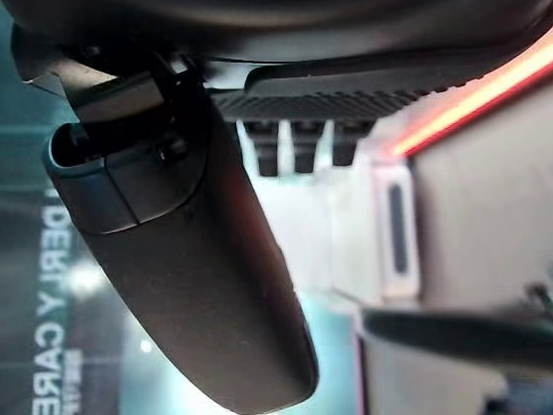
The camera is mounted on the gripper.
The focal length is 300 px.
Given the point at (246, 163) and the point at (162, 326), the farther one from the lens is the point at (246, 163).
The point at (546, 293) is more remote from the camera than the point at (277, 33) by 25 cm.
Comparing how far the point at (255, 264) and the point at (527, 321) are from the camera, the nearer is the point at (255, 264).
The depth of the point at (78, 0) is 4 cm.
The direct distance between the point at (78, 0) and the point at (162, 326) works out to 6 cm.
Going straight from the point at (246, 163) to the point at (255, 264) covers 8 cm.
